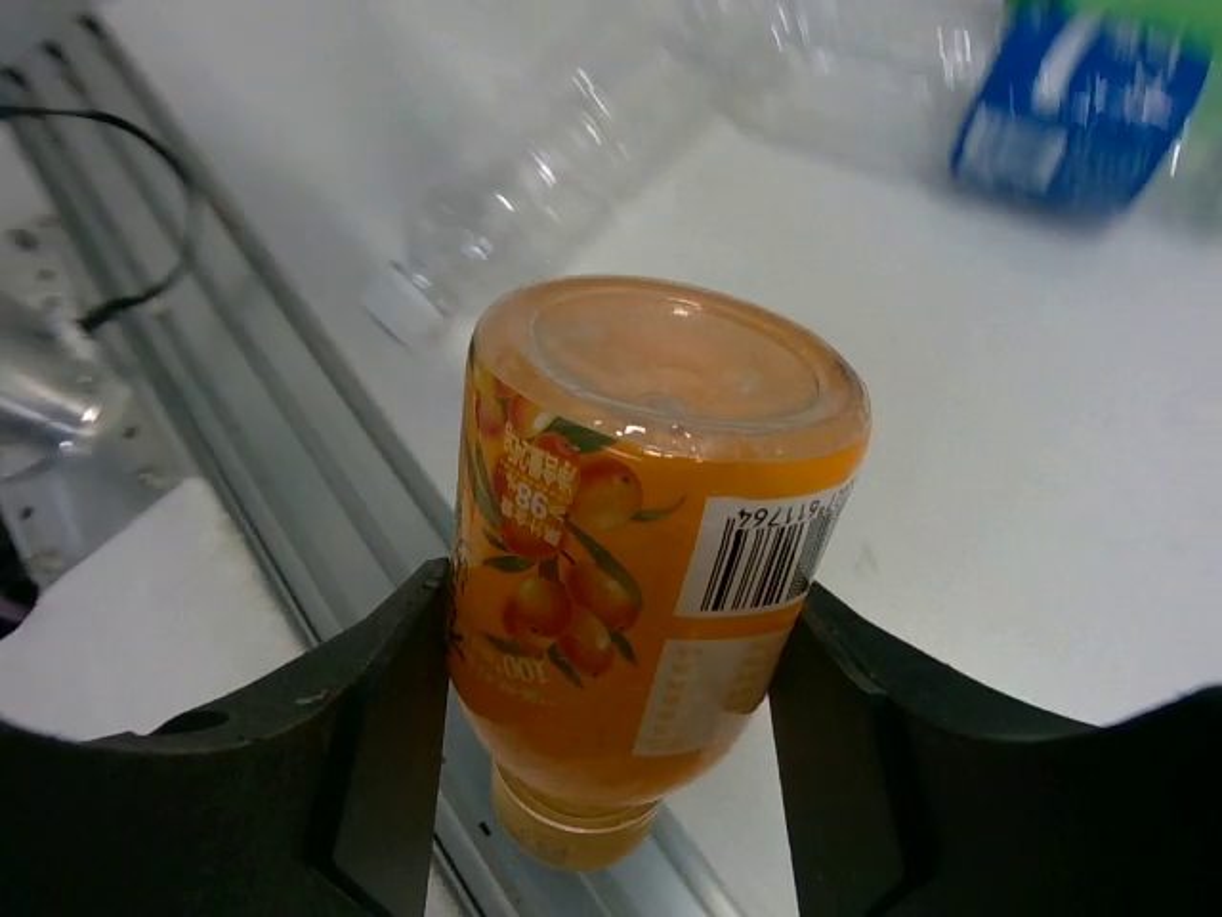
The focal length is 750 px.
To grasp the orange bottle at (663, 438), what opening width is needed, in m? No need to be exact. 0.06 metres.
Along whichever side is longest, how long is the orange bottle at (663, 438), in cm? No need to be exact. 12 centimetres.
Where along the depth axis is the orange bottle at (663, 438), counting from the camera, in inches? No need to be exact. 4 inches.
